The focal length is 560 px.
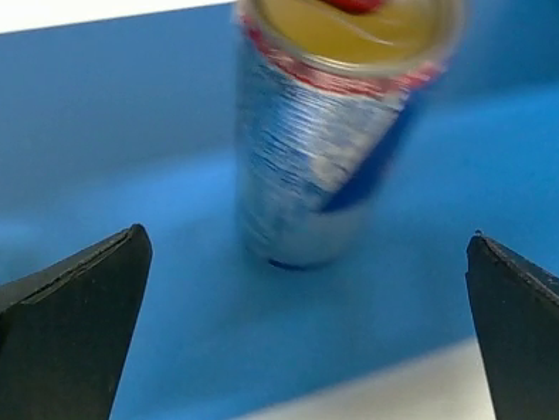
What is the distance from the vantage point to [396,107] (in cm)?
12.4

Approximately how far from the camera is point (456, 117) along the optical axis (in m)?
0.276

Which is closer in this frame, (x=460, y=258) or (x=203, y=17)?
(x=460, y=258)

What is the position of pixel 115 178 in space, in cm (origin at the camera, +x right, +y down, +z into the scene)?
(-7.1, -1.4, 24.9)

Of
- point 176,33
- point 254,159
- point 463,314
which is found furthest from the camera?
point 176,33

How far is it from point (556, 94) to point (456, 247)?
0.114 m

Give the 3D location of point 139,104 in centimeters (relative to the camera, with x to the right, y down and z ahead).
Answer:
(-6.5, -5.0, 26.5)

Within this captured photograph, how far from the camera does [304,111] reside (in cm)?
12.6

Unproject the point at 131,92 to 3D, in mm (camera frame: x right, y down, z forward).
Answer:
(-70, -56, 268)

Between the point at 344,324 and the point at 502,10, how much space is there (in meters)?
0.210

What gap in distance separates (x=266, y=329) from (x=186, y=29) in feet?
0.523

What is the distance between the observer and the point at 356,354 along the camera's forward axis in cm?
22.5

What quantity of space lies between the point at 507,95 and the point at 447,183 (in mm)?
68

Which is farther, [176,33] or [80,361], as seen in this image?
[176,33]

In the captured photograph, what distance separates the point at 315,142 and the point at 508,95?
0.629 ft

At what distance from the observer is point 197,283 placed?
0.232 m

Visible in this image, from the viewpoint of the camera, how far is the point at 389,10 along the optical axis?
0.385 ft

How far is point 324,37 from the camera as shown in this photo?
0.114m

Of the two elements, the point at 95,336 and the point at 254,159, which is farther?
the point at 254,159

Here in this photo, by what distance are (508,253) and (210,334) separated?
13.4 centimetres

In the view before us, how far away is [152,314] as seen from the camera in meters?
0.226

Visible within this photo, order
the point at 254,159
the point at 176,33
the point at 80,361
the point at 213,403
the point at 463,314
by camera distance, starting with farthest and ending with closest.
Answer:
1. the point at 176,33
2. the point at 463,314
3. the point at 213,403
4. the point at 254,159
5. the point at 80,361

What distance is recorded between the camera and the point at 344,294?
0.770 ft
